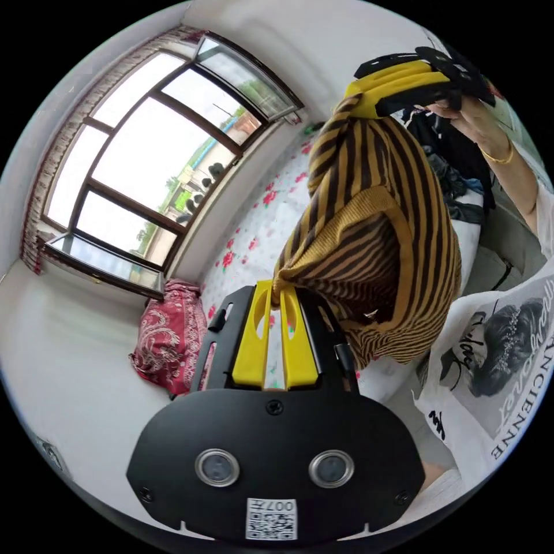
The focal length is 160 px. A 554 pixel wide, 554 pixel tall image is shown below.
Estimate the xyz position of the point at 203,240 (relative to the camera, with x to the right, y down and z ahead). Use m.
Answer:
(-0.795, -0.430, 1.546)

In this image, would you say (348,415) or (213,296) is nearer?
(348,415)

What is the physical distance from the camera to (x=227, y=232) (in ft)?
5.358

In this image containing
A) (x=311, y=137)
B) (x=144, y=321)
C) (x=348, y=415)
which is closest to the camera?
(x=348, y=415)

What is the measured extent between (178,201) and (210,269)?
2.721 ft

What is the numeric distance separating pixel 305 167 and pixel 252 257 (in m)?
0.913

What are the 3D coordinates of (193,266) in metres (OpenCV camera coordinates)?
(-0.939, -0.167, 1.603)

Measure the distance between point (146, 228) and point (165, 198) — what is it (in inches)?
15.30

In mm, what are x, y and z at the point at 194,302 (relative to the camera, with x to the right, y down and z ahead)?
(-840, 204, 1453)

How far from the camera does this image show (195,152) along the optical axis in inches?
48.75

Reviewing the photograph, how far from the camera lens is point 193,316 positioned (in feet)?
4.257

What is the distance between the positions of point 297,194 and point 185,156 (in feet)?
4.242

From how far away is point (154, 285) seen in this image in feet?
4.277

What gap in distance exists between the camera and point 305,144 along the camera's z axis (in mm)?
1378

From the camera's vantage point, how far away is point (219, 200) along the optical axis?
1.440m

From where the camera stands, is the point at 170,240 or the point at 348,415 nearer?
the point at 348,415

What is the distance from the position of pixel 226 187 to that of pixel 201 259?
0.794 m

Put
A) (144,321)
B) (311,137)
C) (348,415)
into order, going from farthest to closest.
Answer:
1. (311,137)
2. (144,321)
3. (348,415)

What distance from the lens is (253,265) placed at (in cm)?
115.5

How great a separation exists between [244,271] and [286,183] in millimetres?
851

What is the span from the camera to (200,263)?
164.1 cm

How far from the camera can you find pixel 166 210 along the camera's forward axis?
1388 millimetres

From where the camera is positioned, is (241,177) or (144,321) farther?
(241,177)
